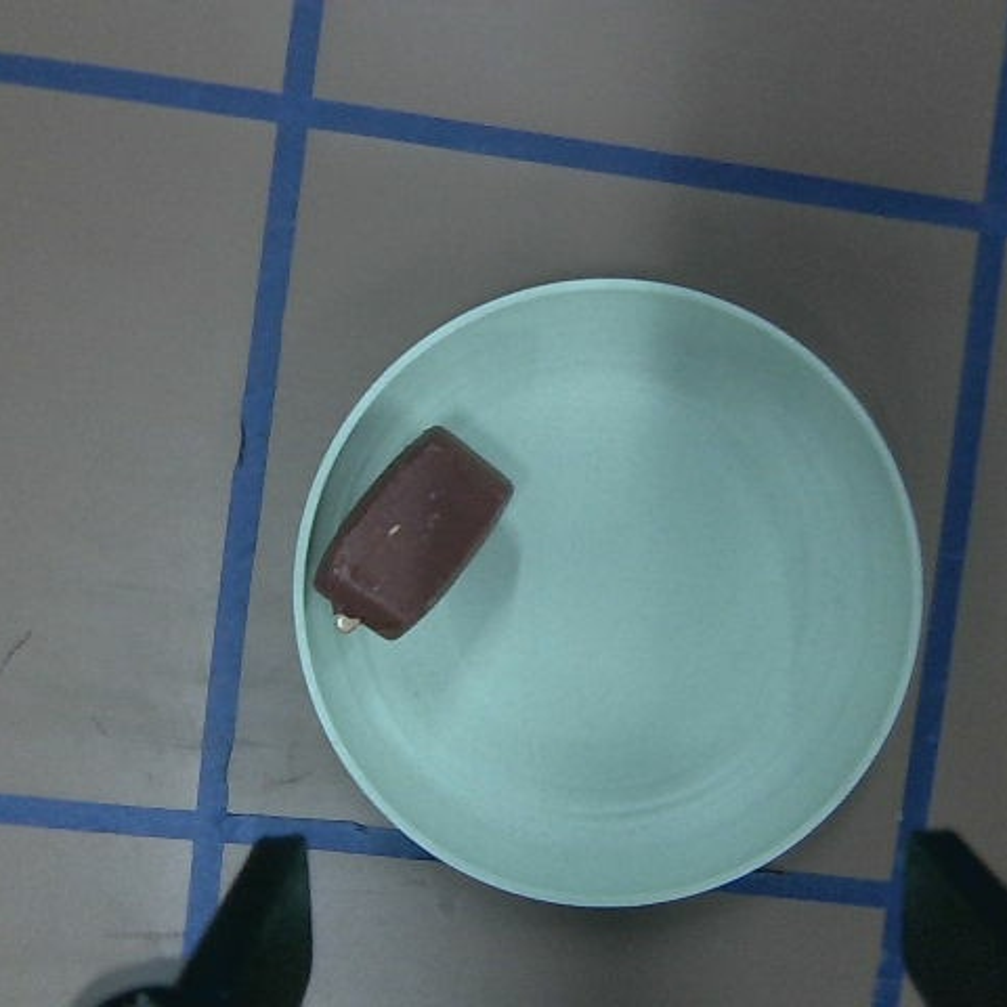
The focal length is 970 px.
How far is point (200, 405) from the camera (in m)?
0.32
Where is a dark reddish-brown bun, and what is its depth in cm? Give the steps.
Location: (408, 529)
Edge pixels: (347, 620), (475, 452)
Size in pixels = √((475 - 347)² + (620 - 452)²) = 211 px
Actual size ≈ 6.3 cm
Distance from the camera = focal length × actual size / size in pixels = 970 × 6.3 / 211 = 29.0 cm
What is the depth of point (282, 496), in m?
0.32
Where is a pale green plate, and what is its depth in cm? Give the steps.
Location: (687, 695)
Edge pixels: (292, 593), (922, 593)
Size in pixels = 922 - 292 = 630 px
Actual size ≈ 20.0 cm
Distance from the camera = focal length × actual size / size in pixels = 970 × 20.0 / 630 = 30.8 cm
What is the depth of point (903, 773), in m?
0.34
